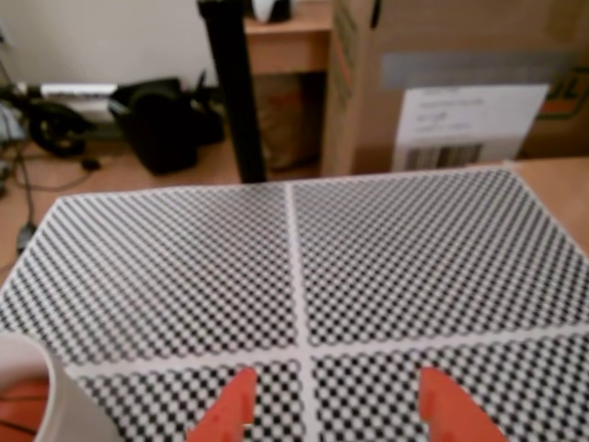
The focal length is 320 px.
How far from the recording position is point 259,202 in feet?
1.17

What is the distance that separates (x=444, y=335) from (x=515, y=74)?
0.35 metres

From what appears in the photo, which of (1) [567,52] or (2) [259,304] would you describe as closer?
(2) [259,304]

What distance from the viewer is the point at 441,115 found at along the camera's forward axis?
43.6cm

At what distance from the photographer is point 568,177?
39.4cm

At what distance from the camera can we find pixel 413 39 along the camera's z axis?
1.187 ft

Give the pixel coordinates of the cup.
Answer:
[51,401]

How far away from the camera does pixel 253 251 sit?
12.25 inches

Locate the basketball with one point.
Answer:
(19, 414)

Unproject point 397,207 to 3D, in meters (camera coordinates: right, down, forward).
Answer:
(0.115, -0.019, 0.351)

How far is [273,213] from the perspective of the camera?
34.5 cm

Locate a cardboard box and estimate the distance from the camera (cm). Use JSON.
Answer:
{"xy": [451, 83], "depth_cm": 40.4}

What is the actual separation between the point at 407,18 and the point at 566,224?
0.28m

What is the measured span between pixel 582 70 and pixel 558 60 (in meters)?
0.04

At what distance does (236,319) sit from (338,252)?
0.11 meters

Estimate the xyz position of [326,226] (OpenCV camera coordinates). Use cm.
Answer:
(3.5, 0.2, 33.2)

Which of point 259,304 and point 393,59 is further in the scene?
point 393,59

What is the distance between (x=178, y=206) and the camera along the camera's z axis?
353 mm

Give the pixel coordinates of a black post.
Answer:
[236,91]

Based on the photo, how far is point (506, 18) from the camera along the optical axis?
353mm
